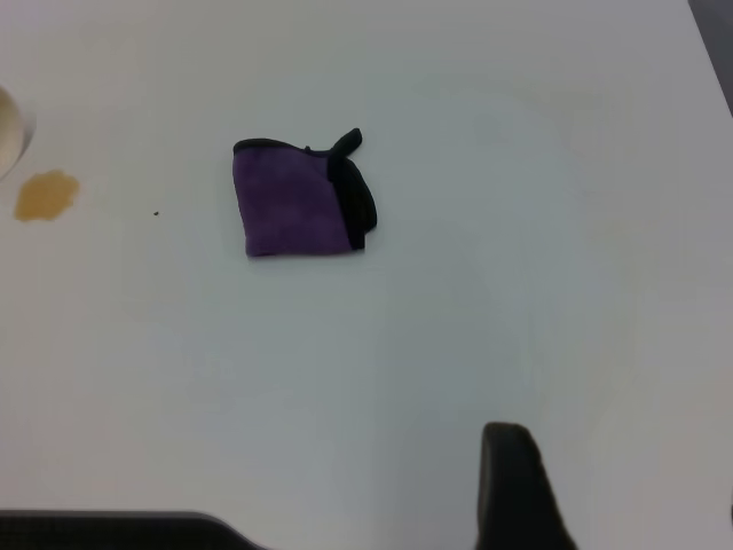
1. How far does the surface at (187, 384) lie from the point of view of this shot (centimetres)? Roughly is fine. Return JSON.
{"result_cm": 50}
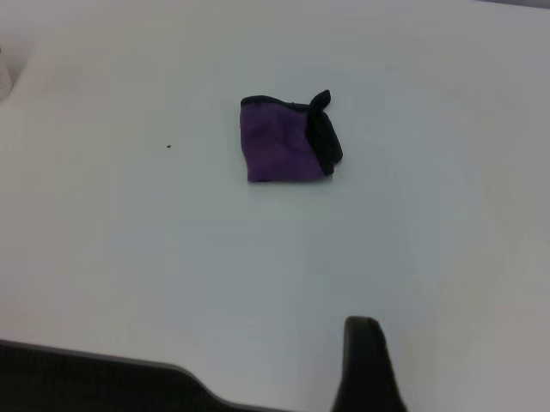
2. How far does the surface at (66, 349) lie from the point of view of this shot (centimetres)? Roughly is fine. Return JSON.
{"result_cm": 48}
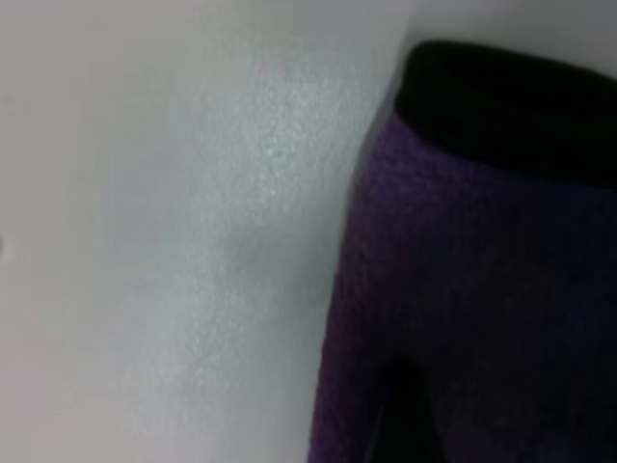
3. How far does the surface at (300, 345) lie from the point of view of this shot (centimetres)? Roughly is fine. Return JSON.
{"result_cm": 13}
